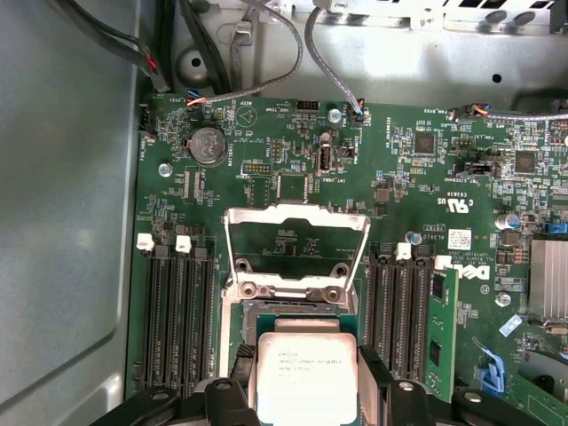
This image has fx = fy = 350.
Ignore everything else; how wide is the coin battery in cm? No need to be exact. 2 centimeters
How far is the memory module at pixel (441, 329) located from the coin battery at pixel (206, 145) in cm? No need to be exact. 16 centimeters
